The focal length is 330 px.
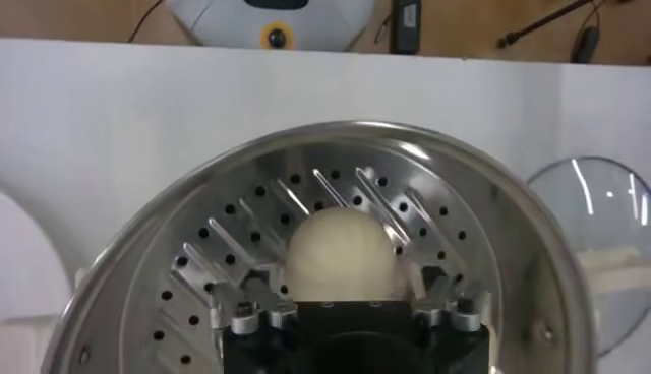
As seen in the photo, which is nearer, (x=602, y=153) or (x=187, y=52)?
(x=187, y=52)

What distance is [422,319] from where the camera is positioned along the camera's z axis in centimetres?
14.7

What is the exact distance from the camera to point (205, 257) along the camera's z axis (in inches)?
8.61

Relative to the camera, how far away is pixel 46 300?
0.319 meters

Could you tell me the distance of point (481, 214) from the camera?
246 mm

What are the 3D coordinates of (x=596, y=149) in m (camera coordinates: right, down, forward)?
(0.368, -0.053, 0.454)

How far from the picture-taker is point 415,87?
1.300 feet

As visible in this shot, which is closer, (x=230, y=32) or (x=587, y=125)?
(x=587, y=125)

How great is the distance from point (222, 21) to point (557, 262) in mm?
839

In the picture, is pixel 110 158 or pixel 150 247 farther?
pixel 110 158

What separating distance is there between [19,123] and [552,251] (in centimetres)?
45.3

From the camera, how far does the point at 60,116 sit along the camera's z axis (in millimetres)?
320

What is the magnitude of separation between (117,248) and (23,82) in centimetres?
28.5

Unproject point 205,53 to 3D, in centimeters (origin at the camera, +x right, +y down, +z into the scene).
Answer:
(-12.9, -14.1, 34.7)

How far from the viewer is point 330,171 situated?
0.755 feet

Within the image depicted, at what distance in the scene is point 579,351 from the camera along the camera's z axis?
0.204m

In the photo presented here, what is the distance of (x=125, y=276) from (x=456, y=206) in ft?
0.738

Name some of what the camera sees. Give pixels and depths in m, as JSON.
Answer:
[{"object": "bun", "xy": [339, 254], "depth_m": 0.230}]
